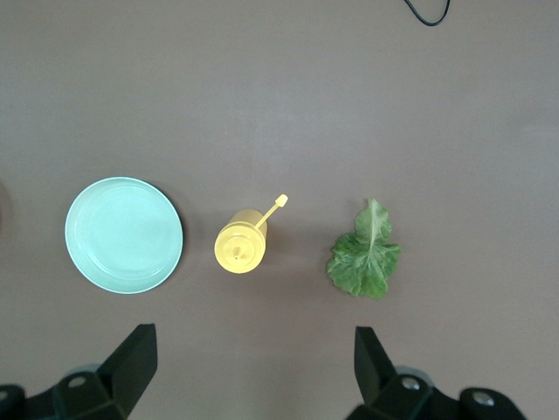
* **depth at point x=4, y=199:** 58.1 cm.
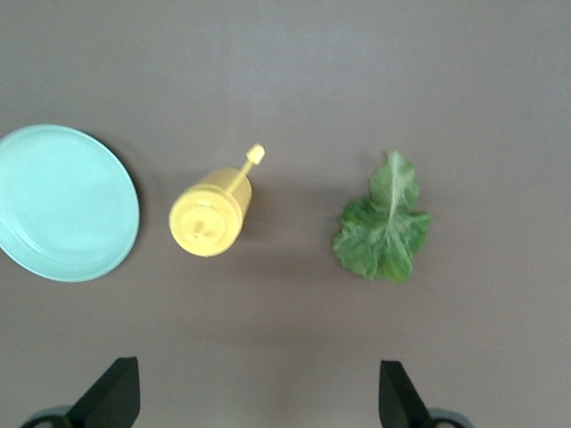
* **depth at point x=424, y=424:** 10.8 cm.
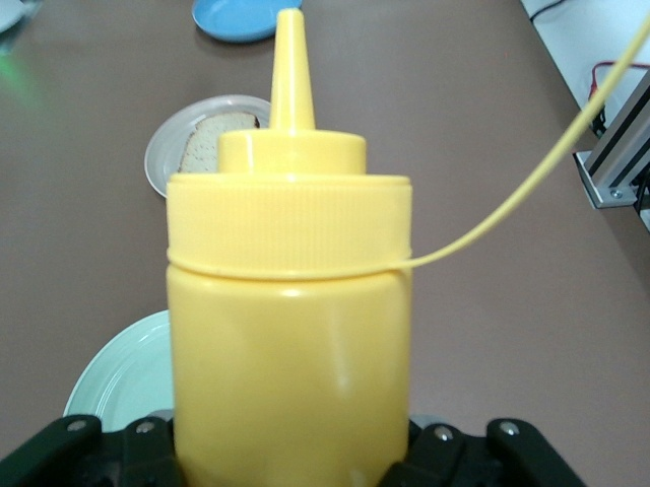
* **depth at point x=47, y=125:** 60.6 cm.
